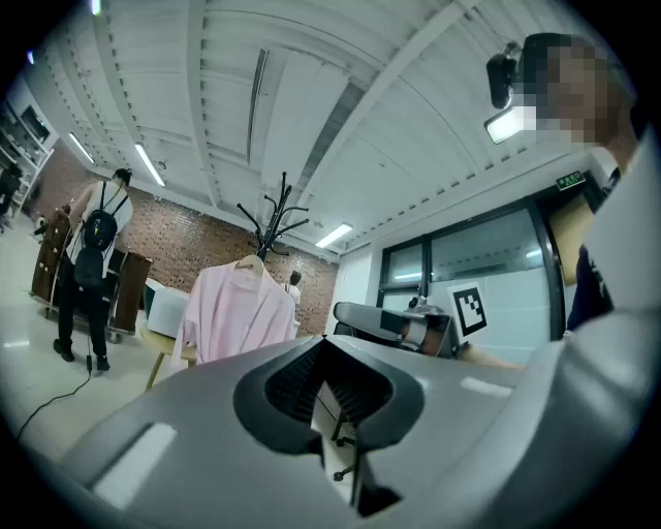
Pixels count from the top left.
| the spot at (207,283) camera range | 56.6 centimetres |
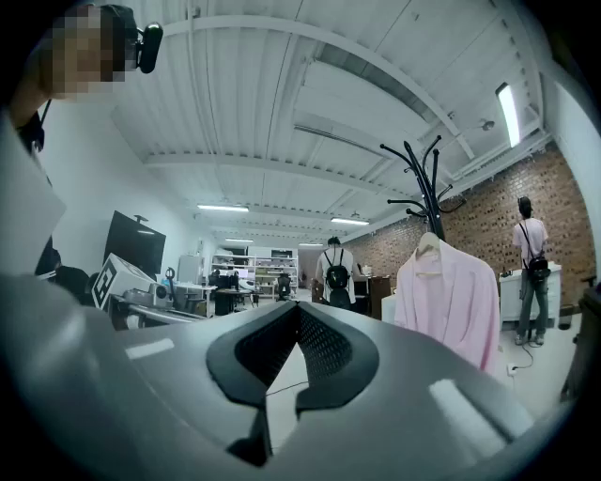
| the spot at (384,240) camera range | 387.0 centimetres |
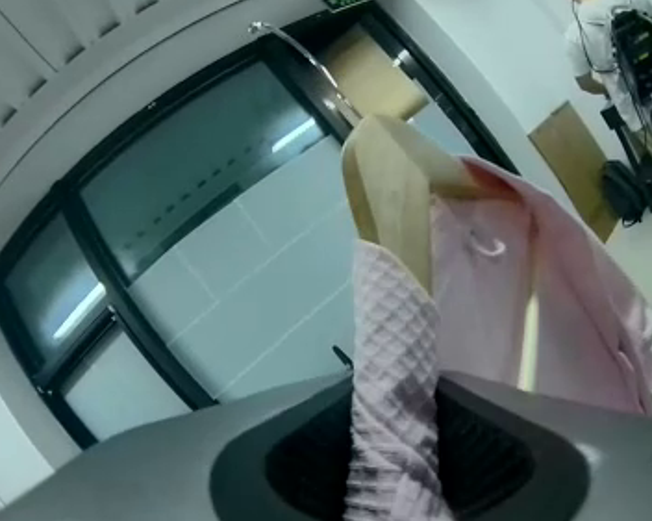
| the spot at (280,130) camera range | 167.2 centimetres |
